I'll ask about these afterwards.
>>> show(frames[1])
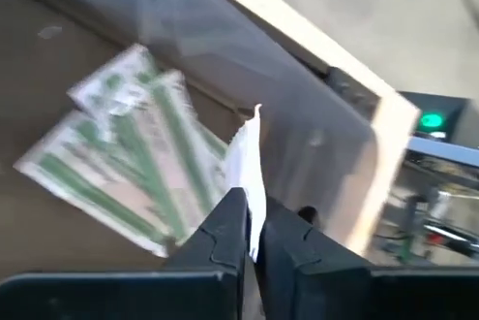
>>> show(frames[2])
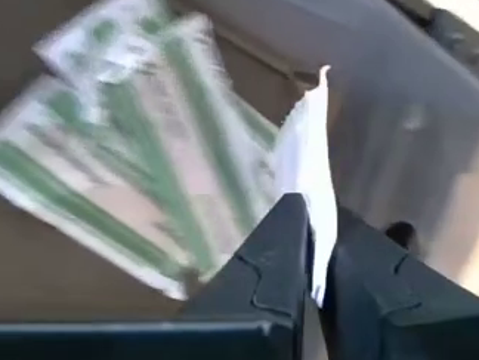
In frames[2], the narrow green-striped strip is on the left.
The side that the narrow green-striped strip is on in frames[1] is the left.
